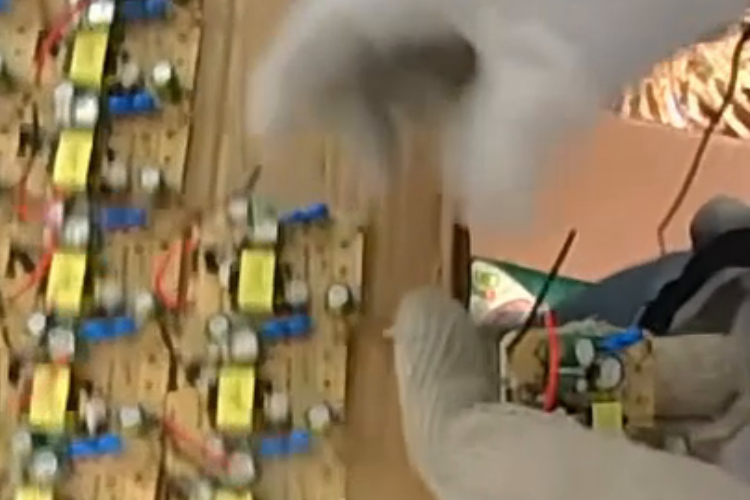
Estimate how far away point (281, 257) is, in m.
0.34
